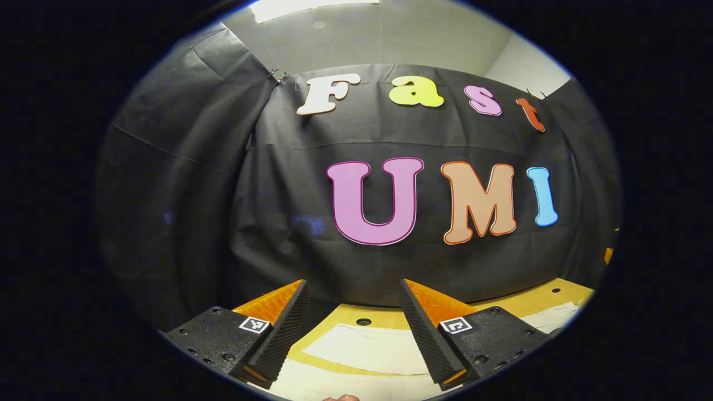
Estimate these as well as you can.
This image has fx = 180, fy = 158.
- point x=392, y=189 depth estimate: 58.7 cm
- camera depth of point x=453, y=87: 66.5 cm
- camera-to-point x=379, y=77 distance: 75.3 cm
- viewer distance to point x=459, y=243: 52.6 cm
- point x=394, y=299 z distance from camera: 59.0 cm
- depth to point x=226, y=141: 61.4 cm
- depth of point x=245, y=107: 72.3 cm
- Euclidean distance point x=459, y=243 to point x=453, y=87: 91.4 cm
